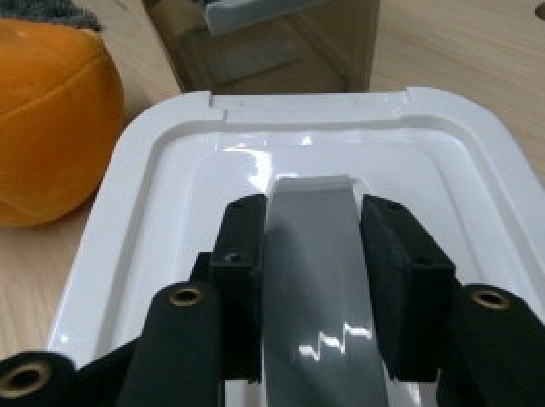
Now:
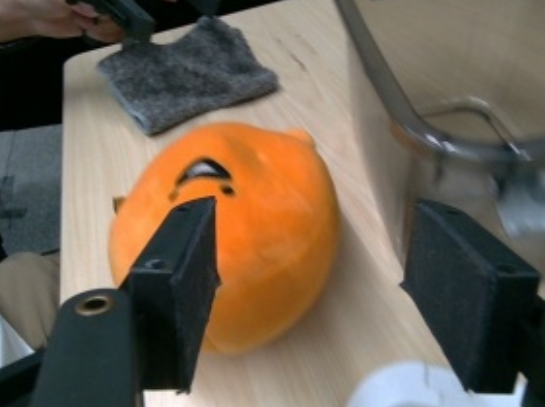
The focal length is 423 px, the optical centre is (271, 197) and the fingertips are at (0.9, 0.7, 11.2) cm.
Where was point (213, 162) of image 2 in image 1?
out of view
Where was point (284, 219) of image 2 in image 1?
[32, 68]
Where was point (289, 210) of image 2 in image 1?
[39, 61]
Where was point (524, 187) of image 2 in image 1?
out of view
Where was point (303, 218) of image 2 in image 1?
[55, 68]
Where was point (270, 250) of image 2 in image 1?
[17, 92]
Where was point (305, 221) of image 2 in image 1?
[58, 71]
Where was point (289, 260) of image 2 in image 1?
[41, 99]
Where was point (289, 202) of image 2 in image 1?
[41, 57]
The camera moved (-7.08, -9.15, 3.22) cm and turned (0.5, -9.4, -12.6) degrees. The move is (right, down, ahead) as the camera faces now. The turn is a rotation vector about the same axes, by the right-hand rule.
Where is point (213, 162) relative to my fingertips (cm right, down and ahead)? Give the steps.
In image 1: out of view, so can't triangulate
Depth by eye ≈ 19.5 cm
Right of the camera = (x − centre x) × depth ÷ focal length = (213 − 271) × 19.5 ÷ 423 = -2.7 cm
Down from the camera = (y − centre y) × depth ÷ focal length = (162 − 197) × 19.5 ÷ 423 = -1.6 cm
From the fingertips = (right, down, depth) − fingertips = (-2.7, -1.6, 19.5) − (0.9, 0.7, 11.2) = (-3.6, -2.3, 8.3) cm
Is that point where the fingertips would close? no
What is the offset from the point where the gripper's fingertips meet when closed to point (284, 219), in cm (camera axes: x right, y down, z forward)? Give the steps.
In image 1: (32, 68)
Lens distortion: small
Corrected for the turn = (32, 68) rotated by (-0.5, 9.4, 12.6) degrees = (147, 42)
Parallax in y = 42 − 219 = -177 px
Pixels from centre = 42 − 197 = -155 px
Depth = (focal length × move down − pixels from centre × move ahead) ÷ parallax = (423 × (-9.15) − (-155) × 3.22) ÷ (-177) = (-3870.45 − (-499.1)) ÷ (-177) = -3371.35 ÷ (-177) = 19.0 cm
Right of the camera = (x − centre x) × depth ÷ focal length = (284 − 271) × 19.0 ÷ 423 = 0.6 cm
Down from the camera = (y − centre y) × depth ÷ focal length = (219 − 197) × 19.0 ÷ 423 = 1.0 cm
From the fingertips = (right, down, depth) − fingertips = (0.6, 1.0, 19.0) − (0.9, 0.7, 11.2) = (-0.3, 0.3, 7.8) cm
Is that point where the fingertips would close? no
